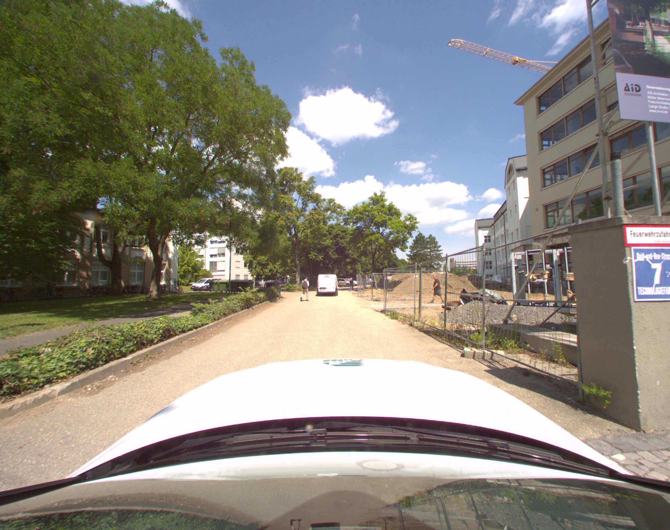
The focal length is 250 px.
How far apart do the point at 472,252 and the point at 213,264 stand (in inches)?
2370

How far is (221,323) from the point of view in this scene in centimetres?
802

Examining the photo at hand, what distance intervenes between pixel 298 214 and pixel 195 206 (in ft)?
60.1

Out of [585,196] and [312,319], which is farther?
[585,196]

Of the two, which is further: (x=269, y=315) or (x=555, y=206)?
(x=555, y=206)

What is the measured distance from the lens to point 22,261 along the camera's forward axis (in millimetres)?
9800

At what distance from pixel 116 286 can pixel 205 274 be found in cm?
3452

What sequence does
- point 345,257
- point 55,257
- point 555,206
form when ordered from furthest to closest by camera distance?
point 345,257 → point 555,206 → point 55,257

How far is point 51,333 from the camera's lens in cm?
653

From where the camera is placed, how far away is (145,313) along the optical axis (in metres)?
10.0

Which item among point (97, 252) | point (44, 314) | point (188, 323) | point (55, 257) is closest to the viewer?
point (188, 323)

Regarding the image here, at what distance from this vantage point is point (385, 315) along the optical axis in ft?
34.2

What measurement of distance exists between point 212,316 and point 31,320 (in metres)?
6.13

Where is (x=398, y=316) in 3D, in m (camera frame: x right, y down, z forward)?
(2.17, 1.95, 9.30)

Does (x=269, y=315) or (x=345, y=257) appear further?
(x=345, y=257)

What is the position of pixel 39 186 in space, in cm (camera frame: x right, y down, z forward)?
(-844, -212, 704)

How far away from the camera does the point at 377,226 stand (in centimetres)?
2786

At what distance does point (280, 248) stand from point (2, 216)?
471 inches

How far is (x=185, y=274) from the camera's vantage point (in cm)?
4340

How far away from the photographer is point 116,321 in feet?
27.0

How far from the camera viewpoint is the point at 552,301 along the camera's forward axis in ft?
10.3

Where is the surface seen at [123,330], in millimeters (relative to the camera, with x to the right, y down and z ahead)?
(-3788, 1152, 4390)

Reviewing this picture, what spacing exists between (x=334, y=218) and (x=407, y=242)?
31.8 ft
